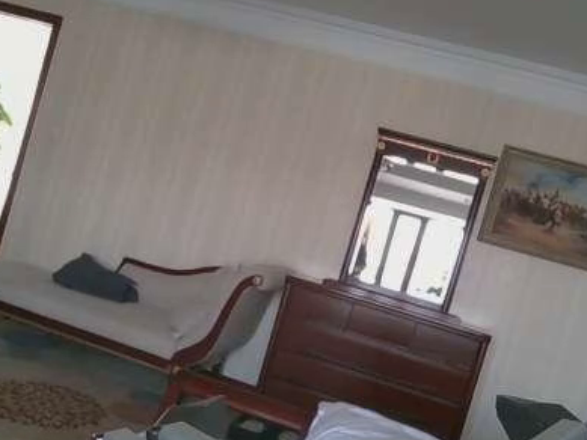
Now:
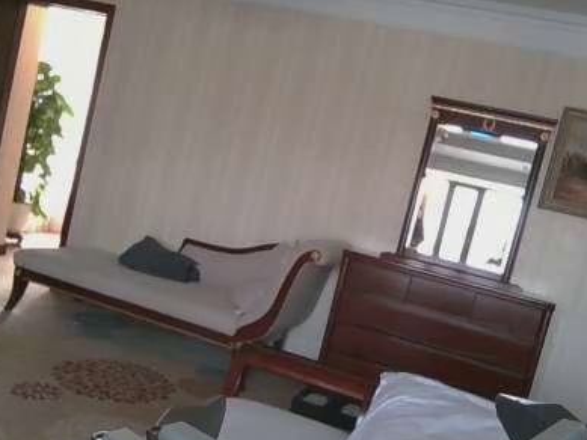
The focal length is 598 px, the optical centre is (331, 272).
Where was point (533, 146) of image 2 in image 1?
[473, 181]
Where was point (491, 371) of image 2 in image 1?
[428, 400]
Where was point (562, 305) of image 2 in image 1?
[498, 336]
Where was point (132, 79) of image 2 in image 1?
[76, 92]
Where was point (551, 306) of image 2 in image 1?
[487, 337]
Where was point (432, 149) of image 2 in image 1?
[377, 179]
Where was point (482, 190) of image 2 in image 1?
[423, 220]
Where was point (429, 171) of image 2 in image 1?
[374, 198]
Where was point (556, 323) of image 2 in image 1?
[491, 354]
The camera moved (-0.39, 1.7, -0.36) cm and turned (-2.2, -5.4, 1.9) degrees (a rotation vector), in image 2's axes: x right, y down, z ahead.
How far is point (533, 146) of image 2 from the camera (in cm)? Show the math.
Match in image 1: (473, 181)
Lens distortion: small
Corrected for the turn = (473, 181) rotated by (2.2, 5.4, -1.9) degrees = (532, 149)
Disparity in y = 149 - 146 = 3 px, too small to triangulate
Depth ≈ 346.5 cm
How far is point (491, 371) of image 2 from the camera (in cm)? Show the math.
Match in image 1: (428, 400)
Lens distortion: small
Corrected for the turn = (428, 400) rotated by (2.2, 5.4, -1.9) degrees = (490, 374)
Disparity in y = 374 - 371 = 3 px, too small to triangulate
Depth ≈ 315.8 cm
